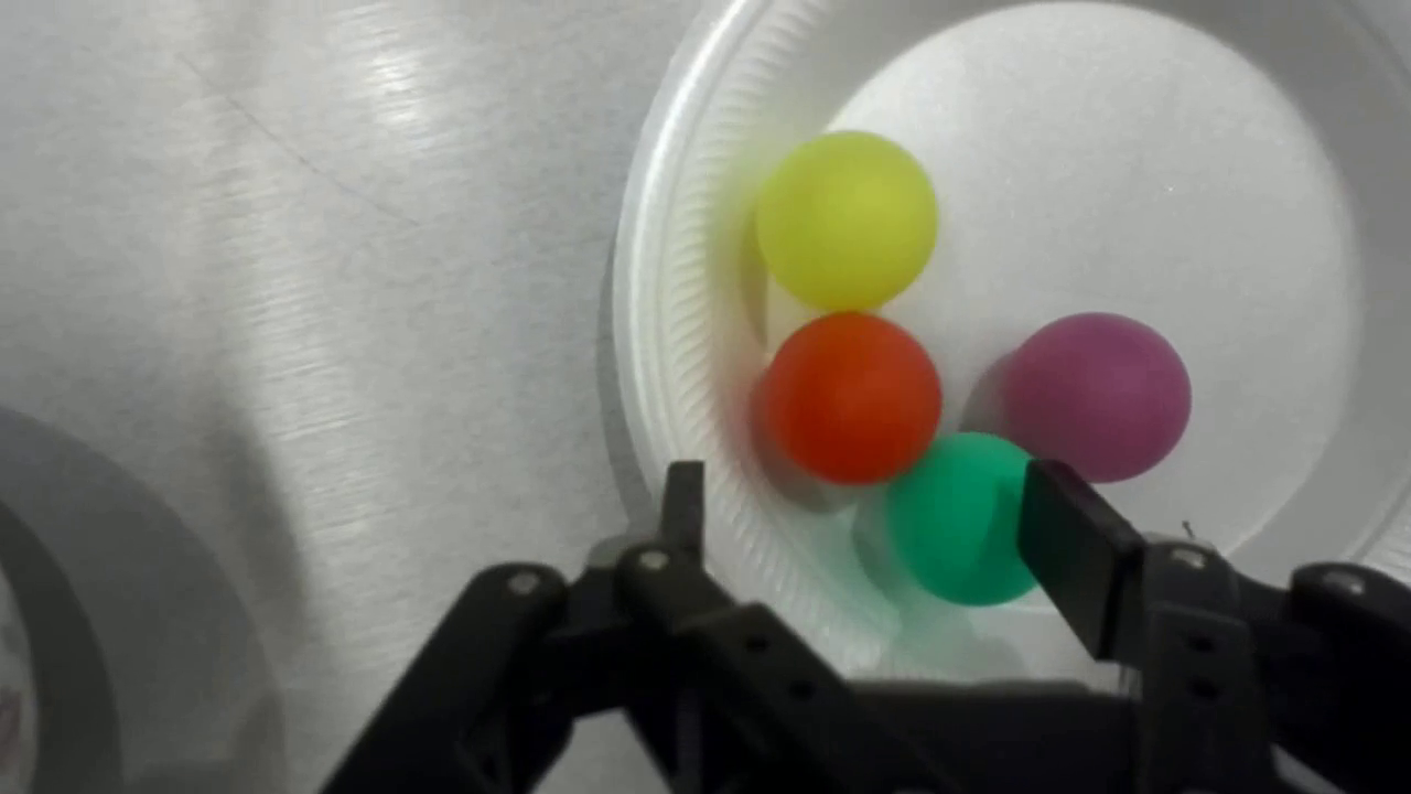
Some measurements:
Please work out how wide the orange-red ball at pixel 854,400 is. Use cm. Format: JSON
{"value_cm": 3.8}
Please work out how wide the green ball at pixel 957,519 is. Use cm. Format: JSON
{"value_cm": 2.7}
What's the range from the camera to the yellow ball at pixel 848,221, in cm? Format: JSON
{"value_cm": 16.5}
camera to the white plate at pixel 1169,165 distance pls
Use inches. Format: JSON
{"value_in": 7.9}
